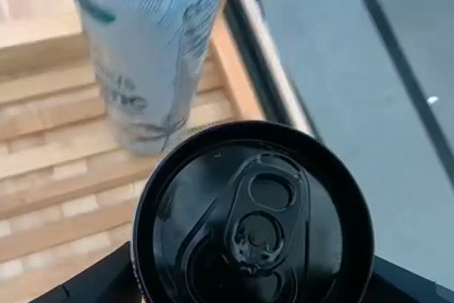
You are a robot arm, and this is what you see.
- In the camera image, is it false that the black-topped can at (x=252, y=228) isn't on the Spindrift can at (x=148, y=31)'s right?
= yes
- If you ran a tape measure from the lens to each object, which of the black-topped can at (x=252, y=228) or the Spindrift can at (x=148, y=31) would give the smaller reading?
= the black-topped can
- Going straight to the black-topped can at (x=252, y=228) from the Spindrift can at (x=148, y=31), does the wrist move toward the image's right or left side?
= right
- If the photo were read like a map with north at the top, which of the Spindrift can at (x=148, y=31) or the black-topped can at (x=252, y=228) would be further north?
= the Spindrift can
